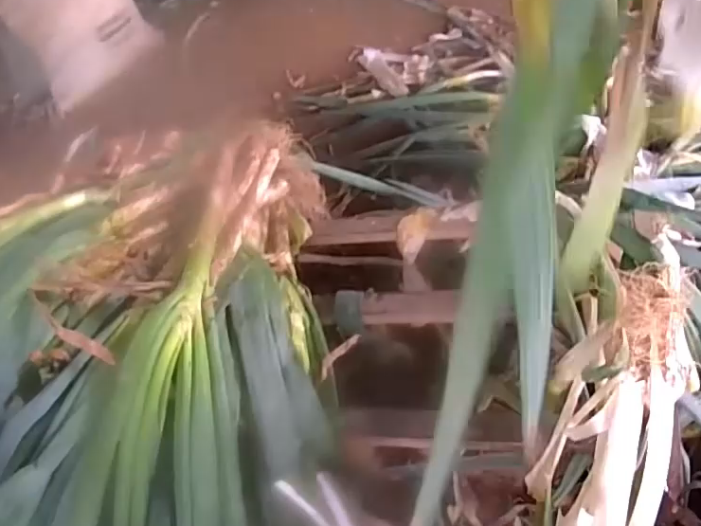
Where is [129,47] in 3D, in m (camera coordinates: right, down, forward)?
(-0.868, -0.913, 2.145)

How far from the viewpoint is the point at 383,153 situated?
4.365ft

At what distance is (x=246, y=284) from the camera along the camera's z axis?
0.652 m

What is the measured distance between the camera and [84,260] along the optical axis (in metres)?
0.597

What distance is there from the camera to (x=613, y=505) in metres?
0.444

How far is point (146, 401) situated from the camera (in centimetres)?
47.1

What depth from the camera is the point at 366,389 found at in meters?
0.964

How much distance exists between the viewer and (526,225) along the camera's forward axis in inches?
13.41

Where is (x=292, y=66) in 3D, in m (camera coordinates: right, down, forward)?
(-0.173, -0.615, 1.739)

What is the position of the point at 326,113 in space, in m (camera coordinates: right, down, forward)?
(-0.061, -0.400, 1.514)

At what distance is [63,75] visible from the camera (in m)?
2.084

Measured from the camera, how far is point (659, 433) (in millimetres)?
450
